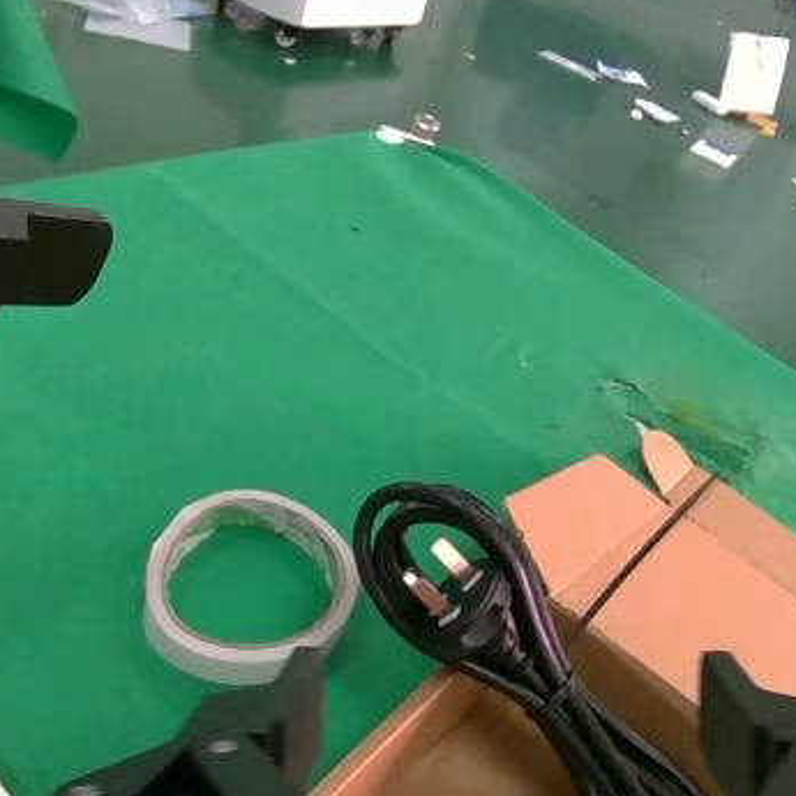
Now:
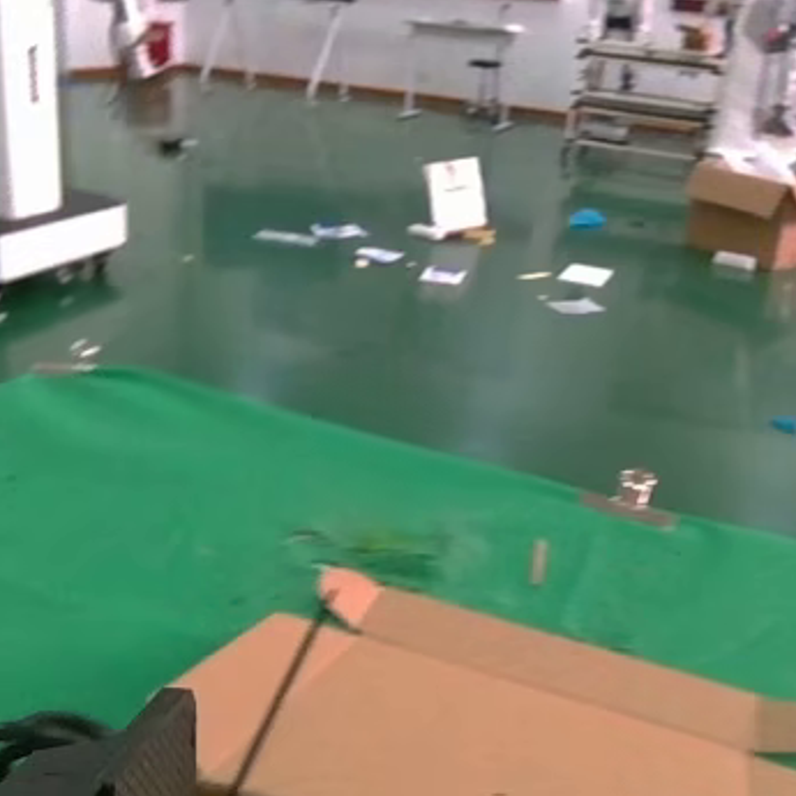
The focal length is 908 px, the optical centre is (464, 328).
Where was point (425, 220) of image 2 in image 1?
[712, 90]
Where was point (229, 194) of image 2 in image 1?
[514, 2]
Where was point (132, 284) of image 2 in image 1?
[410, 66]
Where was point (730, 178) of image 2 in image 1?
out of view
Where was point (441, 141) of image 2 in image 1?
[747, 11]
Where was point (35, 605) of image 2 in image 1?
[376, 362]
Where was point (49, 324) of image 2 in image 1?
[330, 80]
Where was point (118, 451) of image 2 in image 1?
[454, 237]
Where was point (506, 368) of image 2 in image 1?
[749, 267]
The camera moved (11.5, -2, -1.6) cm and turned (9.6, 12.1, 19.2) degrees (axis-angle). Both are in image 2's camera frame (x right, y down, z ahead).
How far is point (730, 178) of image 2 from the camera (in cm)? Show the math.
In image 1: out of view, so can't triangulate
Estimated depth ≈ 408.9 cm
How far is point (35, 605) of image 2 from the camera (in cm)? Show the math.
In image 1: (376, 362)
Lens distortion: small
Without the rotation = (376, 362) rotated by (-9.6, -12.1, -19.2) degrees = (218, 582)
Disparity in x = 218 - 35 = 183 px
Pixels from centre = 218 - 464 = -246 px
Depth = (focal length * move right - pixels from centre * move ahead) / disparity = (908 * 11.5 - (-246) * (-1.6)) / 183 = (10442 - 393.6) / 183 = 10048.4 / 183 = 54.9 cm
